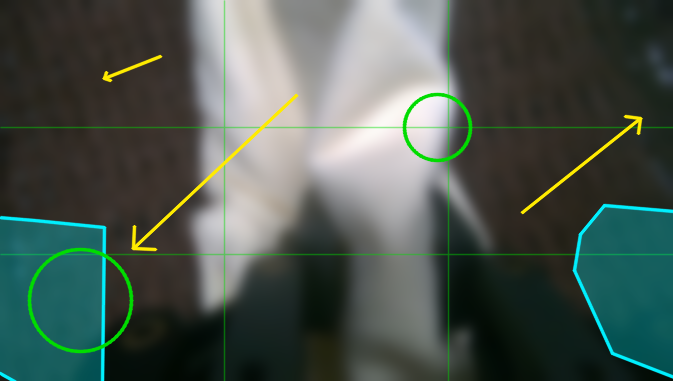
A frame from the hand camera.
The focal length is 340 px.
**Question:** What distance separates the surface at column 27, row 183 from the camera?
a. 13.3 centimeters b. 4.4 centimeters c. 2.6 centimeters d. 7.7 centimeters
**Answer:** a

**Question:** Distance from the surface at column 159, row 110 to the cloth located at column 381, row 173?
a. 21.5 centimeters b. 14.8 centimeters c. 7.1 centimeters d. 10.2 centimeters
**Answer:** d

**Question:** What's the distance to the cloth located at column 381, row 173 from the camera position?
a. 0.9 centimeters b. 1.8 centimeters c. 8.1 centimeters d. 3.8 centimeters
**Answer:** c

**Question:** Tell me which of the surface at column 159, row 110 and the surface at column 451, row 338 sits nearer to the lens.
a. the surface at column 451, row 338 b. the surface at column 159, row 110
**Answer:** a

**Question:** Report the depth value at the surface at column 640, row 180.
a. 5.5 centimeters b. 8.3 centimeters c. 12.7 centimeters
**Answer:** c

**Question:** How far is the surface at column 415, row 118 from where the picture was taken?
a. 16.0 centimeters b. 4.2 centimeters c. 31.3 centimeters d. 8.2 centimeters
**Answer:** d

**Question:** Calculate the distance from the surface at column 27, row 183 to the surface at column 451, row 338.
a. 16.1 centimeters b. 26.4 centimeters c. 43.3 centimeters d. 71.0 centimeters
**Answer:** a

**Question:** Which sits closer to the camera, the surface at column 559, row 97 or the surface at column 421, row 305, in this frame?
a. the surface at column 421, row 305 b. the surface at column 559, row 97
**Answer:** a

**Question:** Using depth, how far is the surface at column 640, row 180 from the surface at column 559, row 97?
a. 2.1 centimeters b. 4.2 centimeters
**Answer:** b

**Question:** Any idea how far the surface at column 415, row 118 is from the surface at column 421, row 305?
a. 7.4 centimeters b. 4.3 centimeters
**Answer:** b

